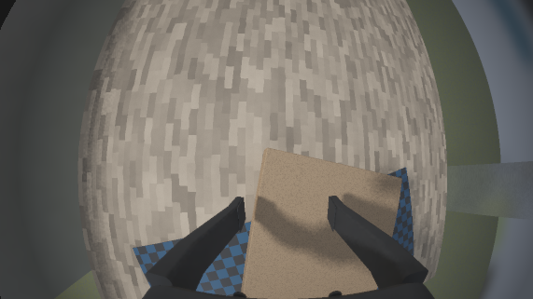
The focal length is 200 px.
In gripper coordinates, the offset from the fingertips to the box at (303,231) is 2 cm to the right, 4 cm down and 2 cm forward.
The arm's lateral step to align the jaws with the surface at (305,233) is 2 cm to the right.
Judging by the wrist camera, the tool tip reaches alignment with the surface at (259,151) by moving up.
